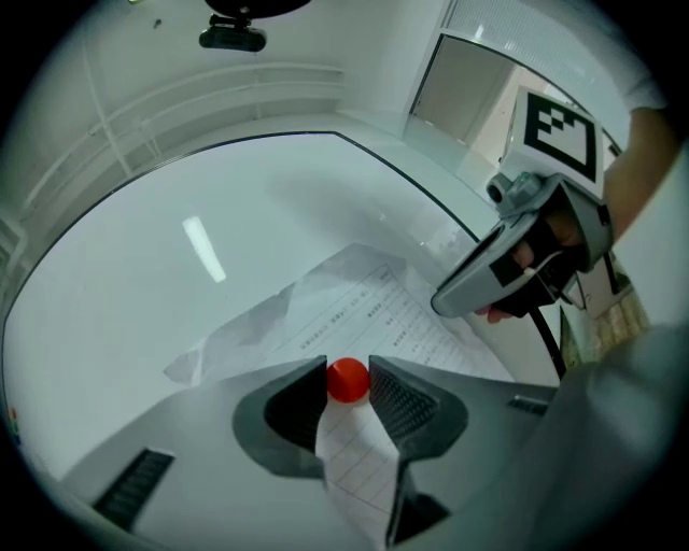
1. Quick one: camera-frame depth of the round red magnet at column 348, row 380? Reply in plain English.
Somewhere near 0.109 m.
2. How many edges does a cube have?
Twelve edges
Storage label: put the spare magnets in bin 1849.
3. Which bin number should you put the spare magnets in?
Bin 1849
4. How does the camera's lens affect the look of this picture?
The wide-angle lens bends straight lines into curves and leaves the corners black.
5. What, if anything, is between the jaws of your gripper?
A small round red object is held between the jaws.
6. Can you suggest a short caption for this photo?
Gripper at a whiteboard with printed paper
